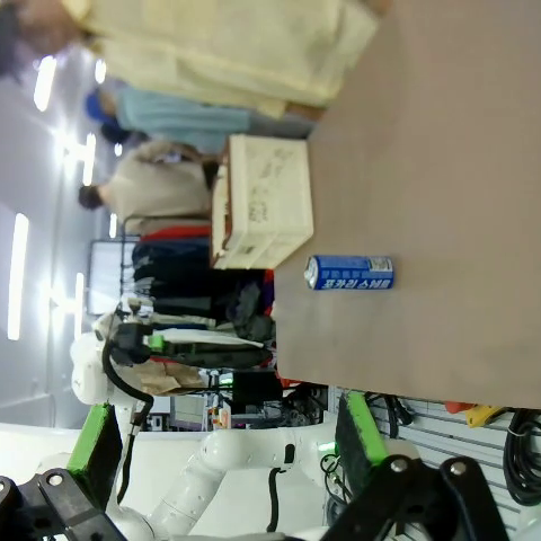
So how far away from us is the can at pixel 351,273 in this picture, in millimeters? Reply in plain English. From where the picture was taken, the can at pixel 351,273 is about 576 mm away.
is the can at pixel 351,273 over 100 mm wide no
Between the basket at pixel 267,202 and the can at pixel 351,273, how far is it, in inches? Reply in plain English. The 3D distance between the can at pixel 351,273 and the basket at pixel 267,202 comes to 15.1 in.
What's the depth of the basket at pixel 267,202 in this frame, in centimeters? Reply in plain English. In this image, the depth of the basket at pixel 267,202 is roughly 91.4 cm.
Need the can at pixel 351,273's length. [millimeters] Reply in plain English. The real-world length of the can at pixel 351,273 comes to approximately 137 mm.
